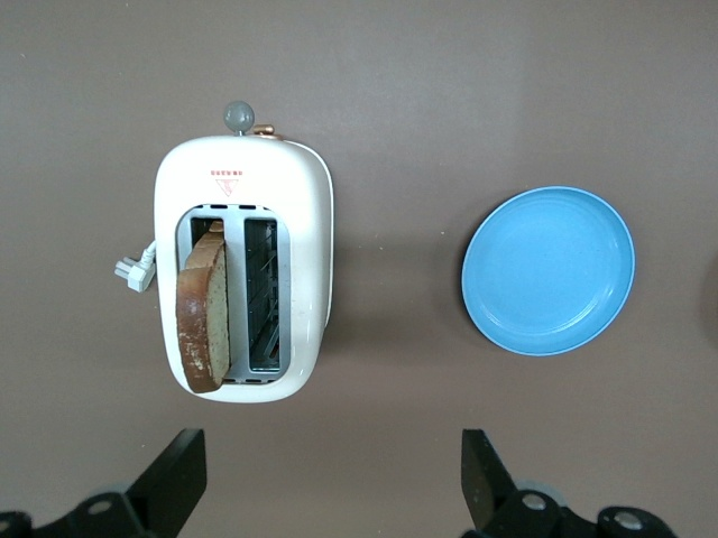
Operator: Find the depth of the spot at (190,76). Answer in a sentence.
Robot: It's 0.457 metres away.
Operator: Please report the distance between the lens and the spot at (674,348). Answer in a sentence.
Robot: I'd say 0.541 metres.
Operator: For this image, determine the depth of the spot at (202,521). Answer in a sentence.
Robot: The camera is 0.592 metres from the spot at (202,521).
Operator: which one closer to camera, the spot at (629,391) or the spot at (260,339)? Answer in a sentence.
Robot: I'd say the spot at (260,339).
